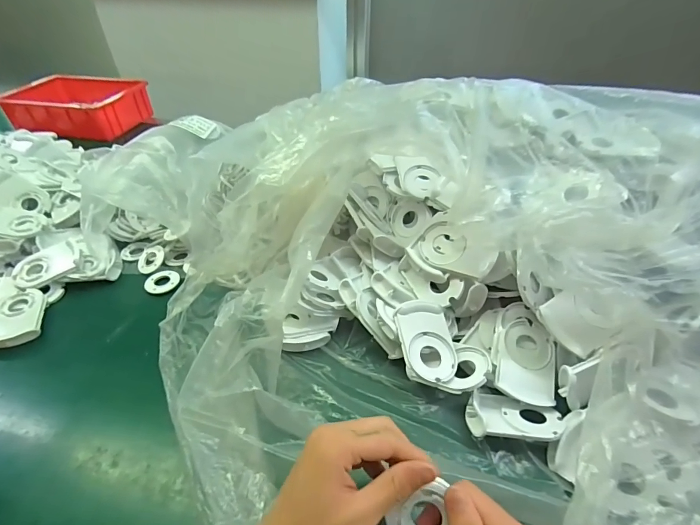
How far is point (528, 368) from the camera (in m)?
0.38
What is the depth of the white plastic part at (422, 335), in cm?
39.5
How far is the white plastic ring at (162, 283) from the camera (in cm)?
52.9
